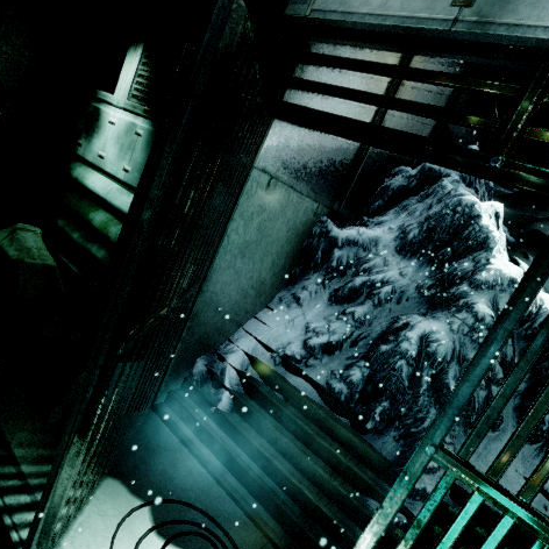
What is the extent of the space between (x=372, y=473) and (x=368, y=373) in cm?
86

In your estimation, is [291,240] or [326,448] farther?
[291,240]

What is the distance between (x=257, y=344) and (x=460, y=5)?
128 inches

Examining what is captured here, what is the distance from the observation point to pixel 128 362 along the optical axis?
3.23m

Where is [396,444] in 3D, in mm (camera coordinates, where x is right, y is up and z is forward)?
(1071, -1515, 3237)

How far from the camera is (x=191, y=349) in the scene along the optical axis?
381cm

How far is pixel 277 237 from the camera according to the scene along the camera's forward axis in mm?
4081

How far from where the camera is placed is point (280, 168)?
143 inches

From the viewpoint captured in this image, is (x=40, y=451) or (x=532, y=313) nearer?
(x=40, y=451)

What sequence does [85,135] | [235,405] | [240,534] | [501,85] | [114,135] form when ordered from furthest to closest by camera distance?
[85,135]
[114,135]
[235,405]
[240,534]
[501,85]

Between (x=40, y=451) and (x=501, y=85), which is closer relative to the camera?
(x=501, y=85)

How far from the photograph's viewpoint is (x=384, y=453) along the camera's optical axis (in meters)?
3.25

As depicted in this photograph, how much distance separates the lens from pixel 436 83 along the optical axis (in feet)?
7.53

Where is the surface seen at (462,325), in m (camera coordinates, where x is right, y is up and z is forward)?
(1.62, -0.45, 3.24)

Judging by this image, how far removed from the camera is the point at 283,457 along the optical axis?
3.33 meters

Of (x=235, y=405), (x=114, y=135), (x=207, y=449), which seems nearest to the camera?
(x=207, y=449)

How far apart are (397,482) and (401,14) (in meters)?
2.84

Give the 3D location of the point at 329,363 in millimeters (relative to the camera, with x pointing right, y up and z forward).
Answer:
(567, -932, 3822)

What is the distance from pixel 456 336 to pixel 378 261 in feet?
4.20

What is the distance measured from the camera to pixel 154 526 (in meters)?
2.50

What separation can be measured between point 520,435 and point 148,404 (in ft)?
9.32

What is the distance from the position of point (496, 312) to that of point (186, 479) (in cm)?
303

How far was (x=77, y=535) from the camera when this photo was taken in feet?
7.37
